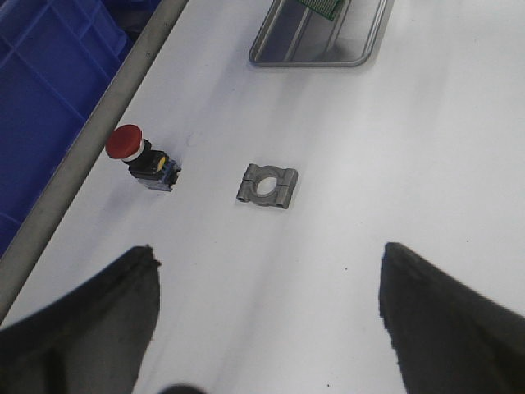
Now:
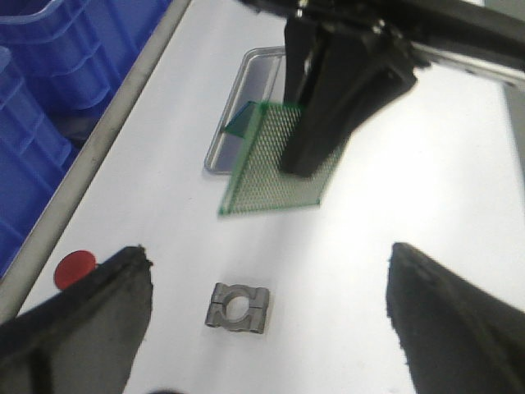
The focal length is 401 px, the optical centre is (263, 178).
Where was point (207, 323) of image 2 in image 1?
[238, 197]
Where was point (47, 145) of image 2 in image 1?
[103, 34]
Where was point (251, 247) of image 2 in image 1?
[285, 134]
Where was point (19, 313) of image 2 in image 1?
[83, 184]
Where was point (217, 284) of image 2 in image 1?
[250, 165]
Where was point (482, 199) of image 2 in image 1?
out of view
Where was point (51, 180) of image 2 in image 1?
[108, 68]
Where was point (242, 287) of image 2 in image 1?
[272, 168]
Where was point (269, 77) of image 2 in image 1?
out of view
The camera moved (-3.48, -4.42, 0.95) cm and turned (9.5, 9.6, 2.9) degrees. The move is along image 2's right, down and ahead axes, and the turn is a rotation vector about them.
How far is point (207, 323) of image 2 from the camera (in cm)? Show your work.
In image 1: (238, 197)
Lens distortion: small
With the camera's turn undone = (238, 197) rotated by (-9.5, -9.6, -2.9) degrees = (170, 269)
Parallax in y = 269 - 323 = -54 px
Pixels from centre = 269 - 178 = 91 px
Depth = (focal length * move down - pixels from centre * move ahead) / parallax = (401 * (-4.42) - 91 * 0.95) / (-54) = (-1772.42 - 86.45) / (-54) = -1858.87 / (-54) = 34.4 cm
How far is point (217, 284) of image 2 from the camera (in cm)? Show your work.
In image 1: (250, 165)
Lens distortion: small
With the camera's turn undone = (250, 165) rotated by (-9.5, -9.6, -2.9) degrees = (182, 235)
Parallax in y = 235 - 284 = -49 px
Pixels from centre = 235 - 178 = 57 px
Depth = (focal length * move down - pixels from centre * move ahead) / parallax = (401 * (-4.42) - 57 * 0.95) / (-49) = (-1772.42 - 54.15) / (-49) = -1826.57 / (-49) = 37.3 cm
